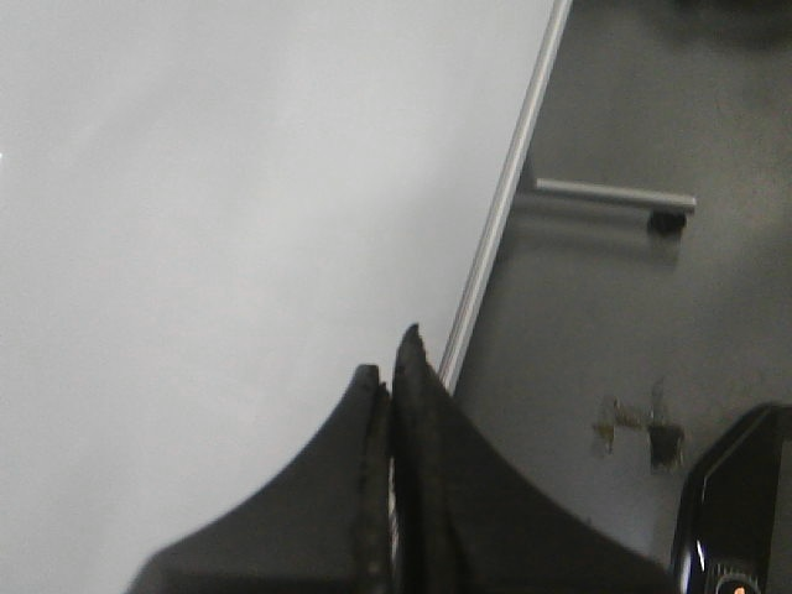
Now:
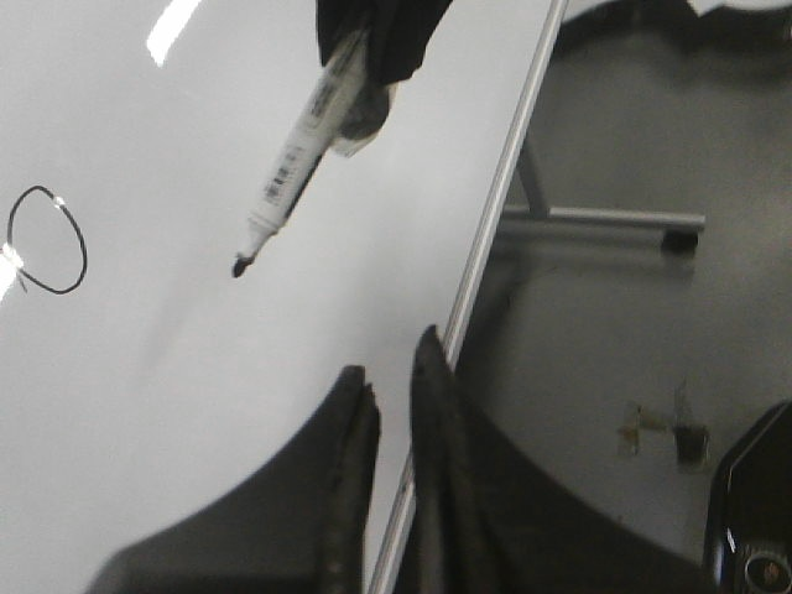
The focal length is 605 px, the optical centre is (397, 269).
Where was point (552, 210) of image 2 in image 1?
[539, 182]
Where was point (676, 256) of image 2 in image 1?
[662, 239]
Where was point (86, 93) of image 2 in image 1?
[21, 71]
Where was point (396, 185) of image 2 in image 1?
[400, 188]
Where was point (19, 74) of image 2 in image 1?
out of view
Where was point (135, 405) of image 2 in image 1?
[84, 464]
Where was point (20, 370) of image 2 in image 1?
out of view
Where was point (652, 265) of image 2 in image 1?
[637, 248]
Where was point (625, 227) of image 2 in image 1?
[612, 207]
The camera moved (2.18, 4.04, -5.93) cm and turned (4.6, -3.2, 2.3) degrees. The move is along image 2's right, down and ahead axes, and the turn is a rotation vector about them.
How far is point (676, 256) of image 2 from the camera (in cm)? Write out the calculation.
In image 1: (662, 239)
Lens distortion: small
Without the rotation = (662, 239) rotated by (-4.6, 3.2, -2.3) degrees = (702, 276)
Disparity in x = 702 - 676 = 26 px
Pixels from centre = 702 - 397 = 305 px
Depth = (focal length * move right - pixels from centre * move ahead) / disparity = (605 * 2.18 - 305 * (-5.93)) / 26 = (1318.9 - (-1808.65)) / 26 = 3127.55 / 26 = 120.3 cm
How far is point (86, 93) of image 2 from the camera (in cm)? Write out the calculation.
In image 1: (21, 71)
Lens distortion: small
Without the rotation = (21, 71) rotated by (-4.6, 3.2, -2.3) degrees = (67, 143)
Disparity in y = 143 - 93 = 50 px
Pixels from centre = 143 - 269 = -126 px
Depth = (focal length * move down - pixels from centre * move ahead) / disparity = (605 * 4.04 - (-126) * (-5.93)) / 50 = (2444.2 - 747.18) / 50 = 1697.02 / 50 = 33.9 cm
